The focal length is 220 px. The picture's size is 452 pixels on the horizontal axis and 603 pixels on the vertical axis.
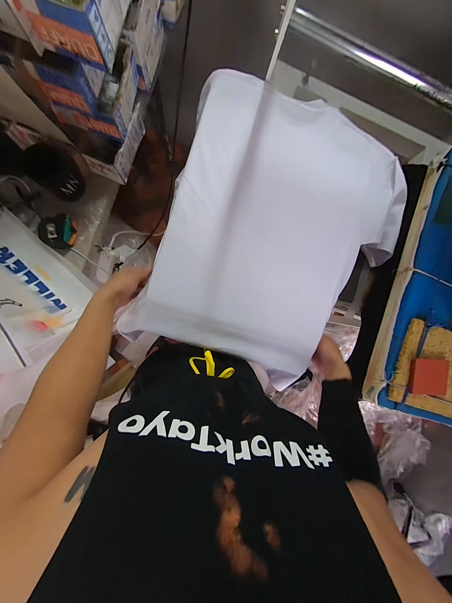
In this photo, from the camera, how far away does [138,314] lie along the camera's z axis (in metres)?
0.48

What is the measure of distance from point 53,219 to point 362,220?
74.9cm

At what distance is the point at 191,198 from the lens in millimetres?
461

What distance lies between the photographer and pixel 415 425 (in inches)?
65.40

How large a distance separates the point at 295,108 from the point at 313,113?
0.05 metres

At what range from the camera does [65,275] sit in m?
0.55

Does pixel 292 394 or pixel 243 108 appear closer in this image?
pixel 243 108

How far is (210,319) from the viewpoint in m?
0.49

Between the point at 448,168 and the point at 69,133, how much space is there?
32.83 inches

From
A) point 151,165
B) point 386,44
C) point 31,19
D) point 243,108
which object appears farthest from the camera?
point 151,165

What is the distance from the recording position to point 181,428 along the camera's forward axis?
8.72 inches

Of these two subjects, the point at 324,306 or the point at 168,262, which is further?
the point at 324,306

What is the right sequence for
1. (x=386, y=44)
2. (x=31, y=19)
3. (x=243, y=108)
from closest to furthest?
1. (x=31, y=19)
2. (x=243, y=108)
3. (x=386, y=44)

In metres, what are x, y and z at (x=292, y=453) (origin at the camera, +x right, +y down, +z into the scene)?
(0.069, 0.158, 0.229)

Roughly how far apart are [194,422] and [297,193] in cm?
49.2

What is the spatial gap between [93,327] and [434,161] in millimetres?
847

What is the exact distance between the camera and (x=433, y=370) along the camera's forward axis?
0.51 metres

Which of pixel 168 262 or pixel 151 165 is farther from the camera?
pixel 151 165

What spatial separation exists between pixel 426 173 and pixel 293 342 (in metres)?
0.54

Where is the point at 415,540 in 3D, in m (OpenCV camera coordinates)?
(1.370, 1.727, 1.595)

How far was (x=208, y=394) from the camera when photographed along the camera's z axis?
0.31 m

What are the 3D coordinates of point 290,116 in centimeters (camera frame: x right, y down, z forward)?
(14.6, -41.6, 49.5)

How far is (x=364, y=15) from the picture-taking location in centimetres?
53.7
